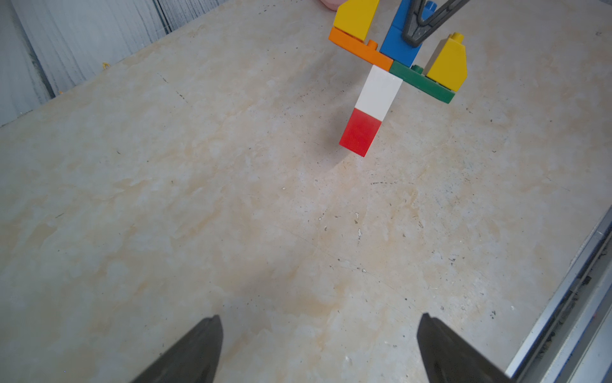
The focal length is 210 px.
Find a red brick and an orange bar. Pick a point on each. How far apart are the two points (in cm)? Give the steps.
Red brick: at (359, 133), depth ≈ 24.2 cm
Orange bar: at (357, 48), depth ≈ 17.6 cm
Difference across the image ≈ 4.9 cm
Depth difference = 24.2 - 17.6 = 6.6 cm
Distance = √(difference across the image² + depth difference²) = √(4.9² + 6.6²) = 8.2 cm
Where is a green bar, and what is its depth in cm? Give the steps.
Location: (424, 84)
Opposite edges: (392, 63), (453, 96)
Span in the image = √((453 - 392)² + (96 - 63)²) = 69 px
True span ≈ 5.9 cm
Depth = focal length · true span / span in the image = 210 · 5.9 / 69 = 18.0 cm
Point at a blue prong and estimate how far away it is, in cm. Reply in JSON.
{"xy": [397, 50], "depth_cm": 17.5}
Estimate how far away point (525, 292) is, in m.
0.22
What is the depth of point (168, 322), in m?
0.24
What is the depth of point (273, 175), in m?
0.30
